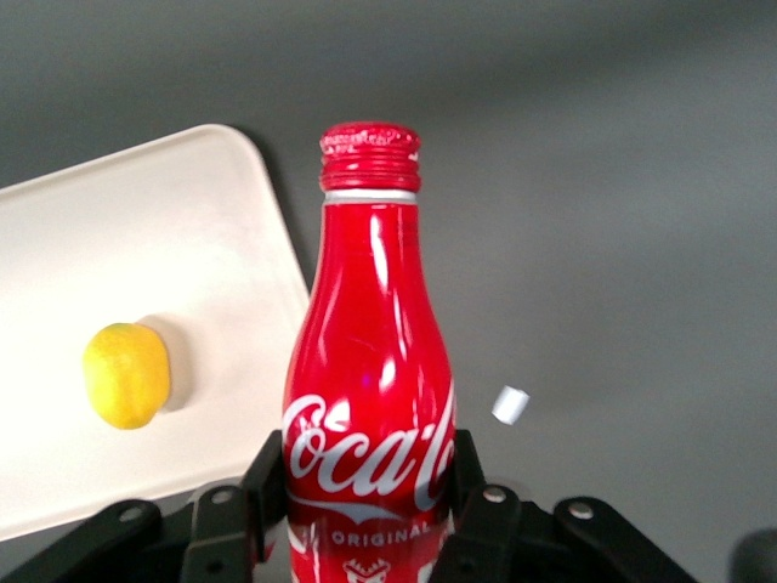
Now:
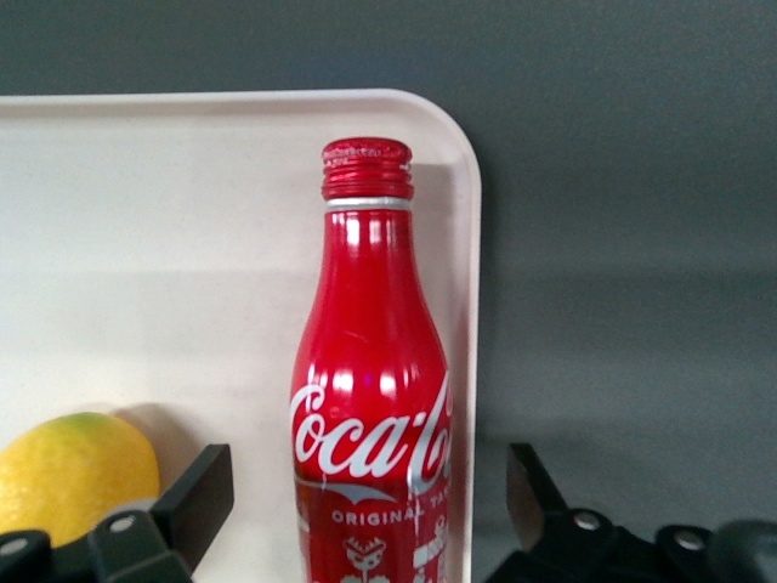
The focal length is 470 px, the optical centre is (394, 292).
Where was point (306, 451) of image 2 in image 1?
moved
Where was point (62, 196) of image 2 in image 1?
[58, 220]
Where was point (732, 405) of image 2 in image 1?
[422, 224]
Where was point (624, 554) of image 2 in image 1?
on the gripper
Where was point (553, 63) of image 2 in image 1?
[279, 80]
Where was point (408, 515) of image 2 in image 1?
moved
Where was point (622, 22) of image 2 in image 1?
[305, 49]
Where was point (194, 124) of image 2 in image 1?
[113, 163]
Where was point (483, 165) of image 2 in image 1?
[263, 141]
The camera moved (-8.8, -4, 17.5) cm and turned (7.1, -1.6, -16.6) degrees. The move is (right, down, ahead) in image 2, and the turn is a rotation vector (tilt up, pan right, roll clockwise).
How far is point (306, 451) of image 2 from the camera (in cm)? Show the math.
In image 1: it moved, so can't triangulate
Estimated depth ≈ 13.8 cm
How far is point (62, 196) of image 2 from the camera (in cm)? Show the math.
In image 1: (58, 220)
Lens distortion: small
With the camera's turn undone = (58, 220) rotated by (-7.1, 1.6, 16.6) degrees = (109, 192)
Parallax in x = 109 - 62 = 47 px
Pixels from centre = 109 - 394 = -285 px
Depth = (focal length × move right - pixels from centre × move ahead) / parallax = (470 × (-8.8) - (-285) × 17.5) / 47 = (-4136 - (-4987.5)) / 47 = 851.5 / 47 = 18.1 cm
